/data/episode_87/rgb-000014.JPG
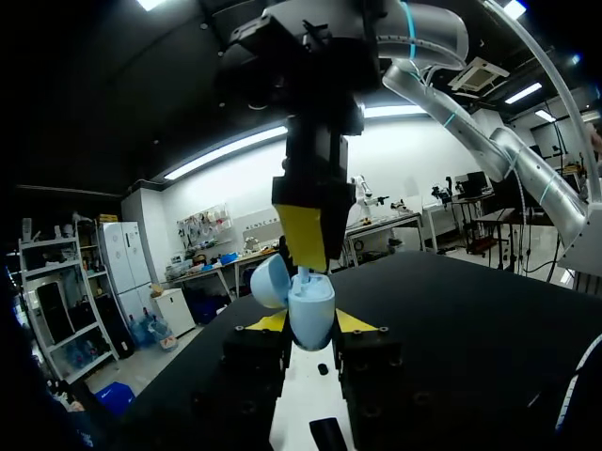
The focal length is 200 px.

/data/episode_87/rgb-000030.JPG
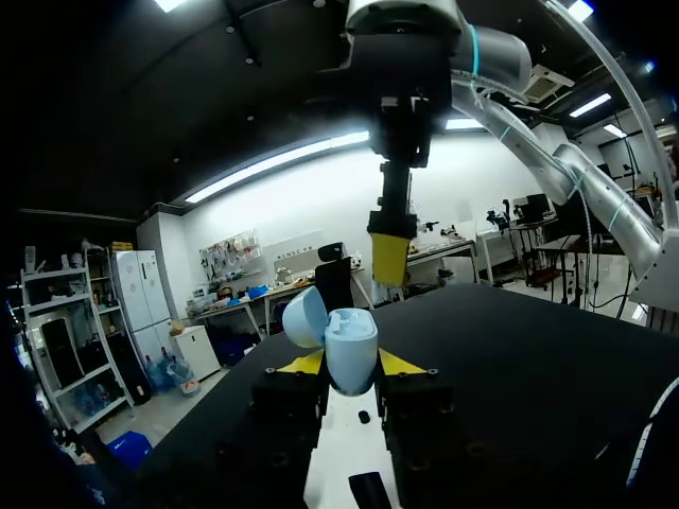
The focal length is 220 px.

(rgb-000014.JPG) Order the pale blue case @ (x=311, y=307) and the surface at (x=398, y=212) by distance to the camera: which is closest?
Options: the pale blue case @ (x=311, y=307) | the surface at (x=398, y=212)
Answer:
the pale blue case @ (x=311, y=307)
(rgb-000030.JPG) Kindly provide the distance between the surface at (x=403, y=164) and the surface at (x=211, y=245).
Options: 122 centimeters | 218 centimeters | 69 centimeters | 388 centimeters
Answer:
388 centimeters
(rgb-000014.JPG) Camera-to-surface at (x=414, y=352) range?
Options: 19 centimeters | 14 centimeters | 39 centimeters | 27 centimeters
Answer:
19 centimeters
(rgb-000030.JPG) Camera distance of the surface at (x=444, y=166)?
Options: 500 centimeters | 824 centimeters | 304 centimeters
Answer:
304 centimeters
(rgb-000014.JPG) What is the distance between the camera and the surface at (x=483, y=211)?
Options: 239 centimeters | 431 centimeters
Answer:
239 centimeters
